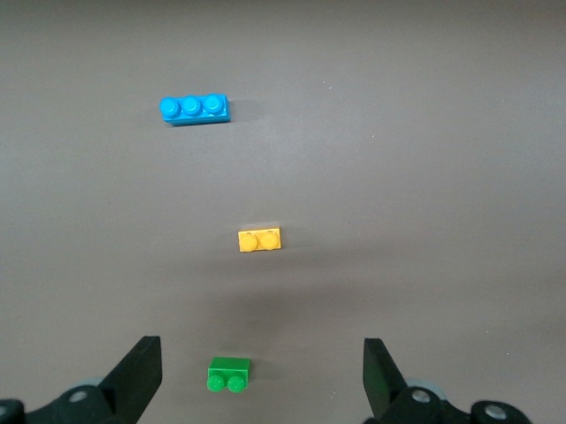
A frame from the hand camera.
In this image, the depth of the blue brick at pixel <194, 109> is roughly 19 inches.
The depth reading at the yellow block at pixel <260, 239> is 20 inches.
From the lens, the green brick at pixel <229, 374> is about 21 inches away.
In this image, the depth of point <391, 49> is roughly 21 inches.
